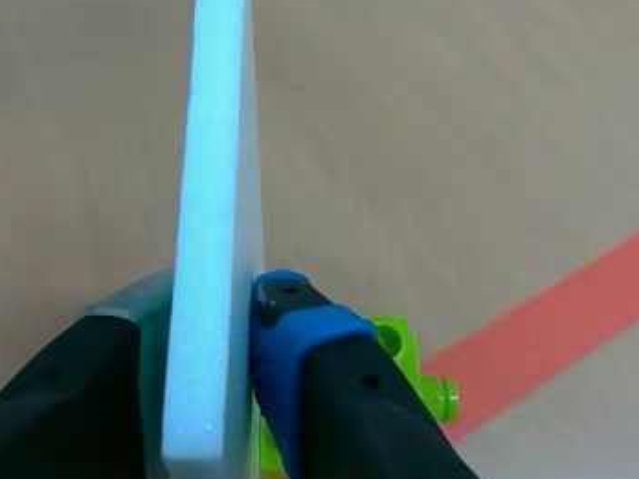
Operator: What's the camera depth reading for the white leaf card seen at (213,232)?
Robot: 9.2 cm.
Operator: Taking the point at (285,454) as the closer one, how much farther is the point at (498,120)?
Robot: 13.1 cm.
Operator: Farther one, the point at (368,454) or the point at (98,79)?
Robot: The point at (98,79).
